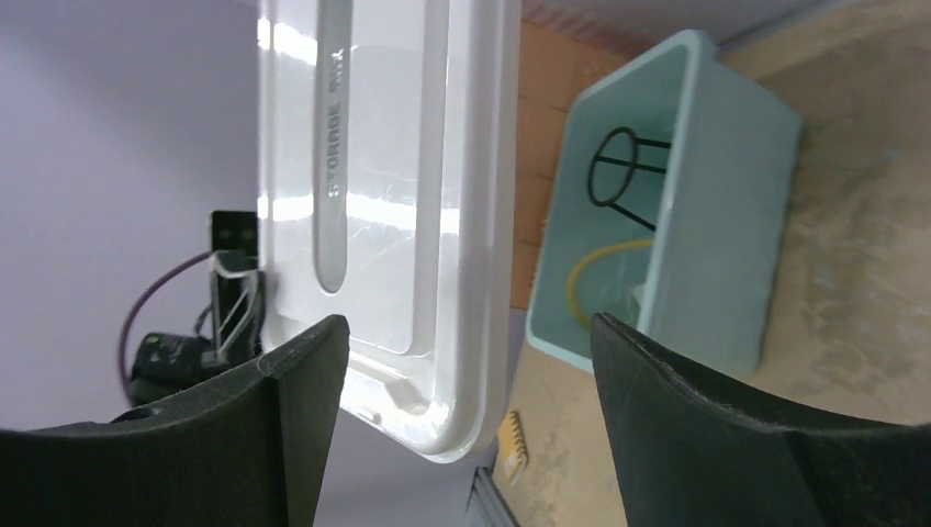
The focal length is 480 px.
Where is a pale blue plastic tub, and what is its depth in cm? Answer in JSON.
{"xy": [728, 118], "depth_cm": 37.2}
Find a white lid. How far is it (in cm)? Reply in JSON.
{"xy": [389, 129], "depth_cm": 20.4}
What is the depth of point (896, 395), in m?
0.316
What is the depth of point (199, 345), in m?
0.402
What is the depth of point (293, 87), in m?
0.274
